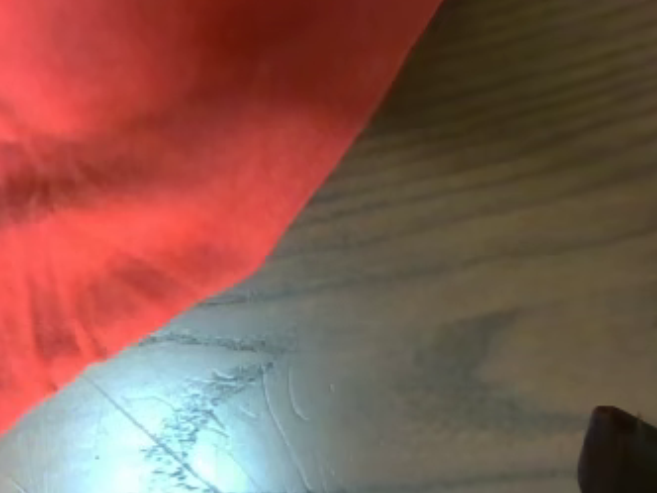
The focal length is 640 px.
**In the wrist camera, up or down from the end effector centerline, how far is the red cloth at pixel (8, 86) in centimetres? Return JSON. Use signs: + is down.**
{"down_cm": -3.0}

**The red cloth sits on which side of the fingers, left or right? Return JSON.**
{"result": "left"}

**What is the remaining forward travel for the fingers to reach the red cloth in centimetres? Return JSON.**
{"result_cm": 11.9}

